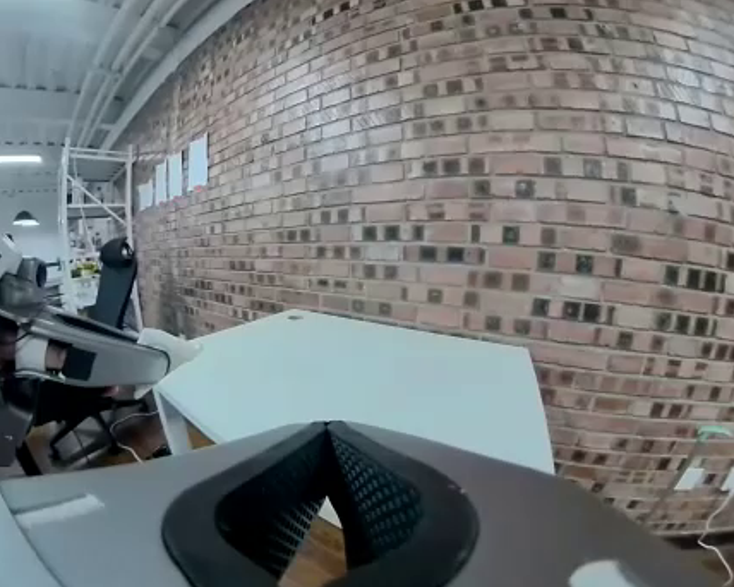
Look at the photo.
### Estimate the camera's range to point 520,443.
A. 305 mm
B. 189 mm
A

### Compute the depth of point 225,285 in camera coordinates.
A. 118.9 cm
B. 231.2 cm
A

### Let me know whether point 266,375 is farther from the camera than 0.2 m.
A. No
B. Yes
B

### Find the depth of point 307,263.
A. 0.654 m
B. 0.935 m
B

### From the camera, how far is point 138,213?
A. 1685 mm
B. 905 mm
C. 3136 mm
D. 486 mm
A

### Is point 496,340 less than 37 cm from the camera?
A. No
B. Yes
A

